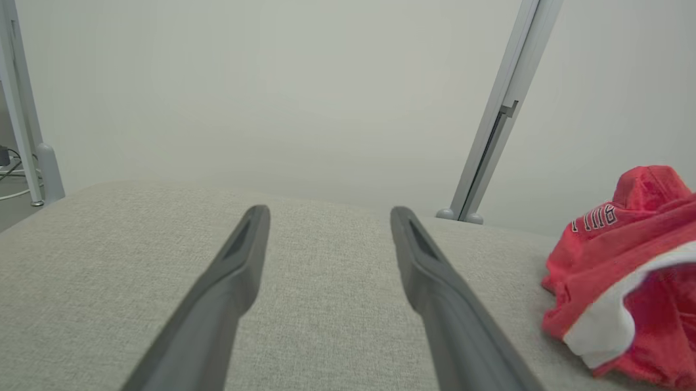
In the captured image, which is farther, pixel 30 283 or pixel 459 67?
pixel 459 67

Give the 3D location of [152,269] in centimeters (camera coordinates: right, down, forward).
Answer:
(-17.0, 6.4, 27.5)

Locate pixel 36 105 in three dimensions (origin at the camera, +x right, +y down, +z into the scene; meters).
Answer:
(-0.715, -0.208, 0.697)

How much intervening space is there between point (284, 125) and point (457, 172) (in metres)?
0.39

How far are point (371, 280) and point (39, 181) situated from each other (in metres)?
0.96

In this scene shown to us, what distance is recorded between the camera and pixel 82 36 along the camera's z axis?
623 mm

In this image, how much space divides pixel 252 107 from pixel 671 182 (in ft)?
2.15

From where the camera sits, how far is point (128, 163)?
751 millimetres

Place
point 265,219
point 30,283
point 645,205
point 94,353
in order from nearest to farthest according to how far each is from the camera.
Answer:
point 265,219, point 94,353, point 30,283, point 645,205

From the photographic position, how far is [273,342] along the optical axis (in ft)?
0.75

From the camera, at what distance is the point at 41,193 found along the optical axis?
814 mm

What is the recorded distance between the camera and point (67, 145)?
742 millimetres

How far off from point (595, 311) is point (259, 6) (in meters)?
0.66

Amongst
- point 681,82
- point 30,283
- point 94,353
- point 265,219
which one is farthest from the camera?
point 681,82

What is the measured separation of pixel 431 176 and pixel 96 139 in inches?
30.79

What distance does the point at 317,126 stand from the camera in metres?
0.69

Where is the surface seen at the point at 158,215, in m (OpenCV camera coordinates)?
(-0.212, 0.022, 0.355)

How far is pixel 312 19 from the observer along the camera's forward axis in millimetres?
598

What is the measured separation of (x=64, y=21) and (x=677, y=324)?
99.8 centimetres

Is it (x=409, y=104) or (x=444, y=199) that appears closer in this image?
(x=409, y=104)

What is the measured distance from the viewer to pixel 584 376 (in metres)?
0.24

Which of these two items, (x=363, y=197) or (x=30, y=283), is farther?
(x=363, y=197)

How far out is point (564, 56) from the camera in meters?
0.61
